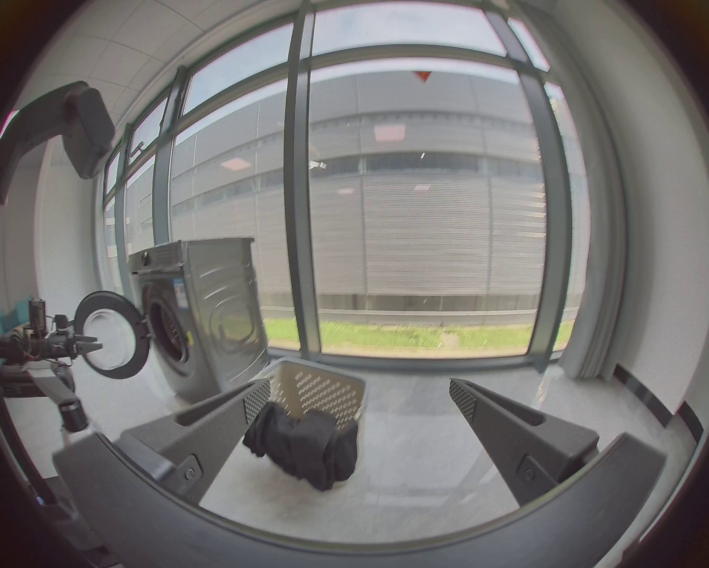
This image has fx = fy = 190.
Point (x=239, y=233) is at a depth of 114.8 cm.
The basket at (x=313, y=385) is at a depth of 68.3 cm.
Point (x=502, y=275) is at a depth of 92.9 cm.
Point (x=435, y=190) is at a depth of 89.0 cm.
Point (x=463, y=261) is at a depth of 95.3 cm.
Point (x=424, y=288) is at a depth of 102.7 cm.
